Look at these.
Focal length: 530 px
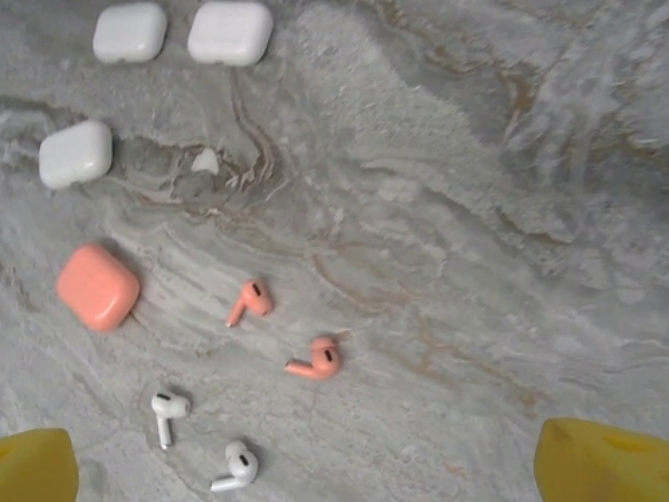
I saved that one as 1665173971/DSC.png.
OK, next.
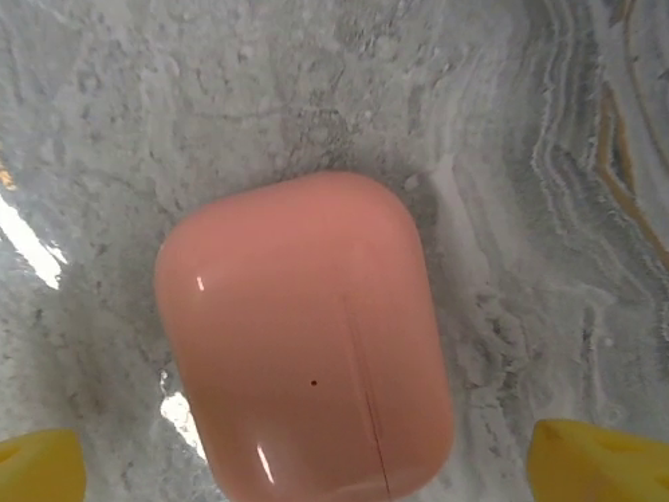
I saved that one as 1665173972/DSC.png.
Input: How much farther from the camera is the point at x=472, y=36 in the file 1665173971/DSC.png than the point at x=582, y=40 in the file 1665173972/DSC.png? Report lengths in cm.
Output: 21.7 cm.
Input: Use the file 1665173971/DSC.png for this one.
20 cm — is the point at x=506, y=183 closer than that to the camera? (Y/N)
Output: N.
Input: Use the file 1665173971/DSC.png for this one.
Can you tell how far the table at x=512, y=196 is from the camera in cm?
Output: ~28.3 cm.
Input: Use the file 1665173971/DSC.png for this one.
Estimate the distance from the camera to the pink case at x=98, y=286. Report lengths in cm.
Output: ~32.5 cm.
